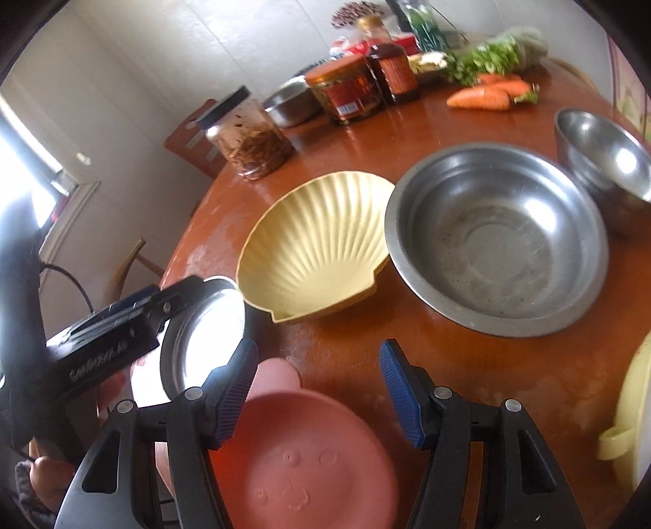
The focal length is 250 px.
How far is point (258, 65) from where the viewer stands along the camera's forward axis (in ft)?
2.668

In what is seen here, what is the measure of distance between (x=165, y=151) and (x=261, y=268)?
1.251m

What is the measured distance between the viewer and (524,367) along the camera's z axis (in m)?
0.104

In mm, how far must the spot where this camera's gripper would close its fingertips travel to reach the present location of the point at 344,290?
68

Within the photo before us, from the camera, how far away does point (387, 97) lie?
1.013 ft

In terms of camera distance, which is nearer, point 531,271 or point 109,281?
point 531,271

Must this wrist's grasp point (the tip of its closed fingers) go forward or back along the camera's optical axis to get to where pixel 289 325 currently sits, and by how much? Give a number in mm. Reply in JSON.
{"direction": "forward", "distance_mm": 71}

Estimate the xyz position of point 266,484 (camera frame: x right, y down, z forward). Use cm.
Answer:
(-3.8, 14.3, 12.8)

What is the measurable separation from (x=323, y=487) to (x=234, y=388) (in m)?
0.101

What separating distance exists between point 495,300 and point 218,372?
0.520 feet

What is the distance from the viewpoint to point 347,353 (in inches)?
6.51

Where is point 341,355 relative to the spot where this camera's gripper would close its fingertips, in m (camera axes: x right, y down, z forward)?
(0.013, 0.016, 0.037)

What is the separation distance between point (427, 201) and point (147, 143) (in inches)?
52.47

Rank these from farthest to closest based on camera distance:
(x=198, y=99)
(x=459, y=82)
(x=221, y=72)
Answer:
(x=198, y=99), (x=221, y=72), (x=459, y=82)

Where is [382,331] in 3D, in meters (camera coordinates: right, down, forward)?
(0.041, 0.035, 0.161)

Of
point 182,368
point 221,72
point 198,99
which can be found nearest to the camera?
point 182,368

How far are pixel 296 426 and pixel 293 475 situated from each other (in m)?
0.038

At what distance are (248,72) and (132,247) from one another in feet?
3.127

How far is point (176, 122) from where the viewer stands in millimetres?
1038

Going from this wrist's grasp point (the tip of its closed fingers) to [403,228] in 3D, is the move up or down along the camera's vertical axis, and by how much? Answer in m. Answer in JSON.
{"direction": "up", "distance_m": 0.068}

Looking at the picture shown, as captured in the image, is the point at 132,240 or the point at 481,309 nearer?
the point at 481,309

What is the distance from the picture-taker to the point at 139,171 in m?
0.873

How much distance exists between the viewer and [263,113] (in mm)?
308

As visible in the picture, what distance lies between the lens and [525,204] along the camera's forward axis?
0.136 m

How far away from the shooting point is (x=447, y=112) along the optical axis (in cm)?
24.8

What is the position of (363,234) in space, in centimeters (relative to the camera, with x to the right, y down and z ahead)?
(3.5, -3.6, 20.3)

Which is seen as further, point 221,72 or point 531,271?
point 221,72
